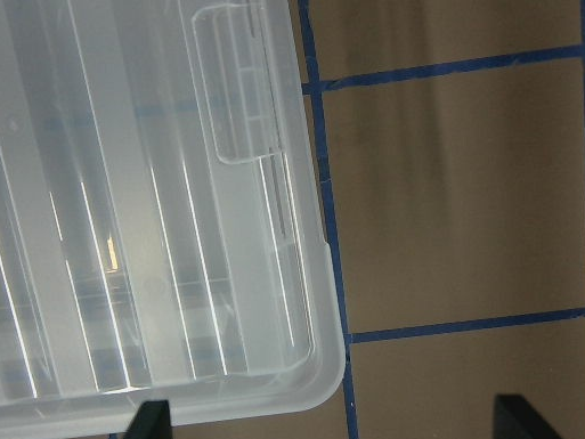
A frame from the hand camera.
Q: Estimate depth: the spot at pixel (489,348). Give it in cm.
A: Looks like 51.3 cm.
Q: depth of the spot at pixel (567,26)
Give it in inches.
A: 17.9 in or so.
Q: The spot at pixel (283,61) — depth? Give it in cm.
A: Its depth is about 29.8 cm.
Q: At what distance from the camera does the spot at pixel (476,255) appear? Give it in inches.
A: The spot at pixel (476,255) sits about 19.5 in away.
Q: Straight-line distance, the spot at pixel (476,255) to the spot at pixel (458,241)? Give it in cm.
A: About 2.2 cm, straight-line.
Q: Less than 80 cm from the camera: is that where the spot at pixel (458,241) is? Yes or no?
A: yes
